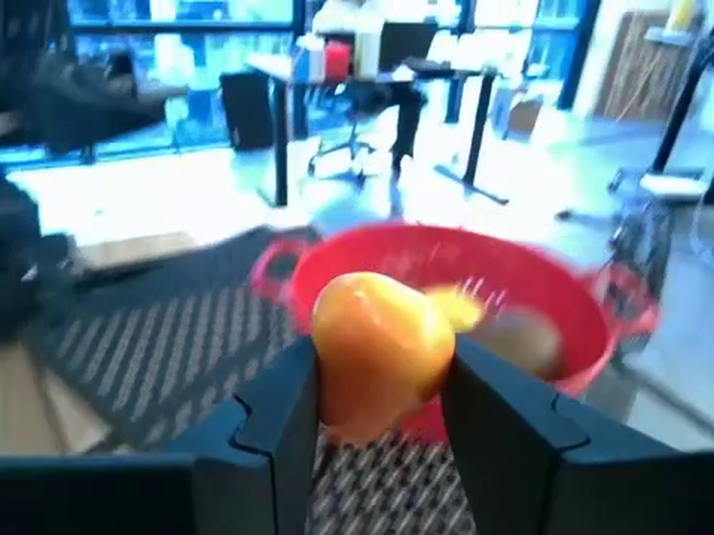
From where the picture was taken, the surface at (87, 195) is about 2.79 m away.
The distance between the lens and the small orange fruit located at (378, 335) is 0.09 m.
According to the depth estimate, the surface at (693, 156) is 3.59 m from the camera.
